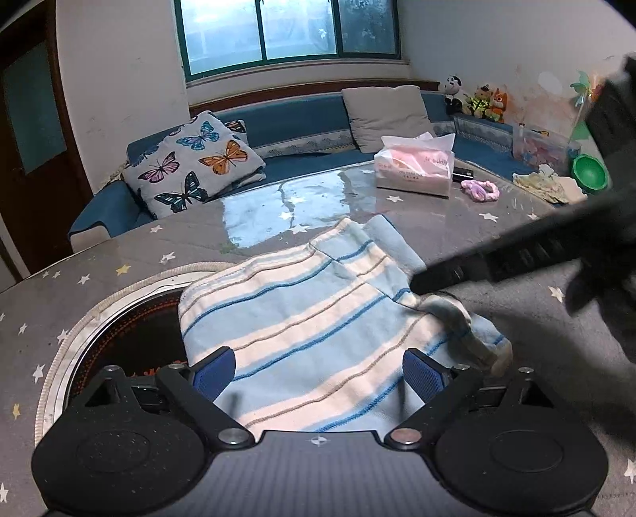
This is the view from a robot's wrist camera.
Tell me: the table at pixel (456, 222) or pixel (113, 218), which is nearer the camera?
table at pixel (456, 222)
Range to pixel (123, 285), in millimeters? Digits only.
319
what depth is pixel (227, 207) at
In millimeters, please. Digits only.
453
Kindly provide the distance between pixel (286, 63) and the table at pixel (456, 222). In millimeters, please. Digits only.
2367
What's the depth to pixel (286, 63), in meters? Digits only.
1.946
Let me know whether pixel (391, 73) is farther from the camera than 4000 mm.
no
